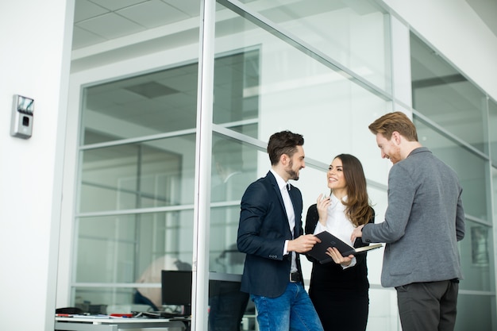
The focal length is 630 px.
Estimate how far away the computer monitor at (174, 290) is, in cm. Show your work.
Opposite edges: (185, 270), (185, 315)
Physical size ≈ 37.4 cm
Apparent size = 315 - 270 = 45 px
Distance = focal length · physical size / apparent size = 630 · 37.4 / 45 = 523.6 cm
